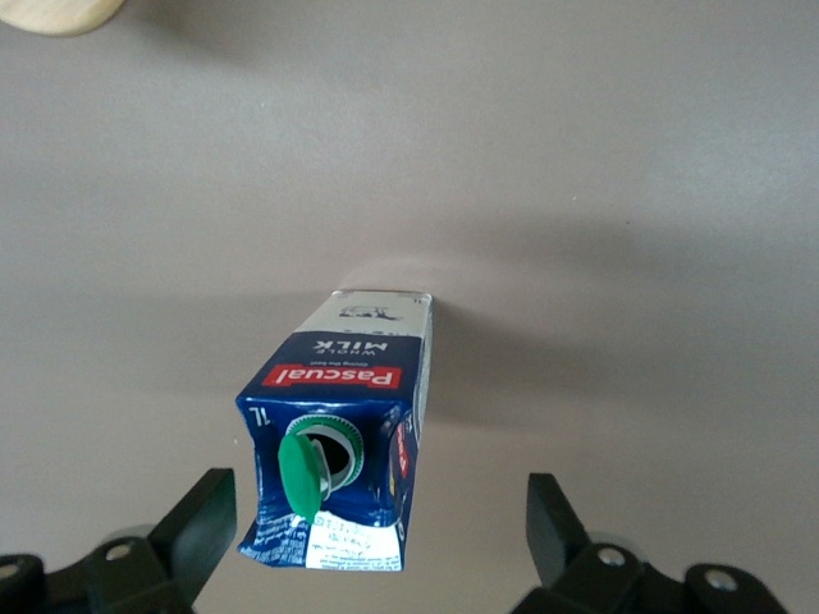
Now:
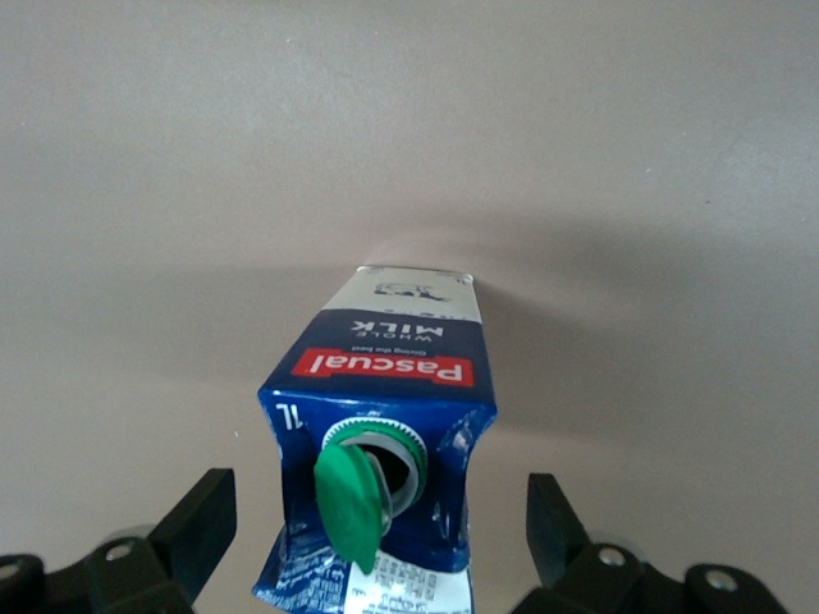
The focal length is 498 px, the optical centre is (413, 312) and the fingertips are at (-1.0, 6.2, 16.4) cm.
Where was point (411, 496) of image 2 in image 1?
[350, 471]
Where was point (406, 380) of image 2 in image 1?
[347, 385]
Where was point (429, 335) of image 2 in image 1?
[374, 350]
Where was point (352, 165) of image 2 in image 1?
[322, 206]
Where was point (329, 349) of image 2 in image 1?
[293, 364]
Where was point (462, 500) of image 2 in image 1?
[386, 473]
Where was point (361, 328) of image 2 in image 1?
[321, 346]
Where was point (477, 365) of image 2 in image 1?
[406, 372]
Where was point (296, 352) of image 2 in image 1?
[268, 367]
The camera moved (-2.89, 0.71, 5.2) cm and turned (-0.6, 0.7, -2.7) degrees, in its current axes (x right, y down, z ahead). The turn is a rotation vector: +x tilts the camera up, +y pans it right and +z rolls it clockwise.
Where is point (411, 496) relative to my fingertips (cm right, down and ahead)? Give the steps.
Same point in image 1: (350, 471)
Lens distortion: small
Corrected for the turn = (350, 471) rotated by (0.6, -0.7, 2.7) degrees = (337, 462)
Shift in x = 337 - 411 = -74 px
Pixels from centre = 337 - 413 = -76 px
Depth = (focal length * move right - pixels from centre * move ahead) / shift = (498 * (-2.89) - (-76) * 5.2) / (-74) = (-1439.22 - (-395.2)) / (-74) = -1044.02 / (-74) = 14.1 cm
Right of the camera = (x - centre x) * depth / focal length = (411 - 413) * 14.1 / 498 = -0.1 cm
Down from the camera = (y - centre y) * depth / focal length = (496 - 312) * 14.1 / 498 = 5.2 cm
From the fingertips = (right, down, depth) - fingertips = (-0.1, 5.2, 14.1) - (-1.0, 6.2, 16.4) = (0.9, -1.0, -2.3) cm
If I closed now, would that point be between the fingertips? maybe
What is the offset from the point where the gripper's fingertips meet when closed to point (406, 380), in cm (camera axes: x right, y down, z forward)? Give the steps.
Same point in image 1: (347, 385)
Lens distortion: small
Corrected for the turn = (347, 385) rotated by (0.6, -0.7, 2.7) degrees = (338, 376)
Shift in x = 338 - 406 = -68 px
Pixels from centre = 338 - 413 = -75 px
Depth = (focal length * move right - pixels from centre * move ahead) / shift = (498 * (-2.89) - (-75) * 5.2) / (-68) = (-1439.22 - (-390)) / (-68) = -1049.22 / (-68) = 15.4 cm
Right of the camera = (x - centre x) * depth / focal length = (406 - 413) * 15.4 / 498 = -0.2 cm
Down from the camera = (y - centre y) * depth / focal length = (380 - 312) * 15.4 / 498 = 2.1 cm
From the fingertips = (right, down, depth) - fingertips = (-0.2, 2.1, 15.4) - (-1.0, 6.2, 16.4) = (0.8, -4.1, -1.0) cm
If I closed now, would that point be between the fingertips? no
